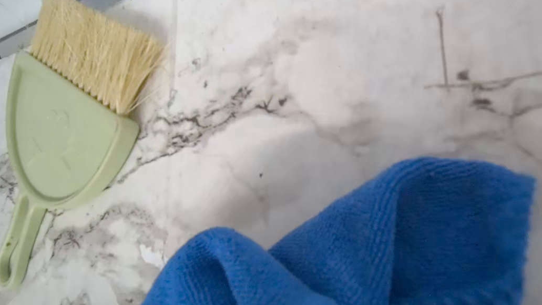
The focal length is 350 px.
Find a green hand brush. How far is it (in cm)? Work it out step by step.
Location: (82, 74)
Edge pixels: (16, 285), (102, 14)
Apparent size = √((102 − 16)² + (285 − 14)²) = 284 px
Actual size ≈ 15.2 cm
Distance from the camera = focal length × actual size ÷ apparent size = 350 × 15.2 ÷ 284 = 18.7 cm
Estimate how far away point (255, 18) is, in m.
0.152
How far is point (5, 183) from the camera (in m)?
0.230
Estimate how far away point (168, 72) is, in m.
0.172
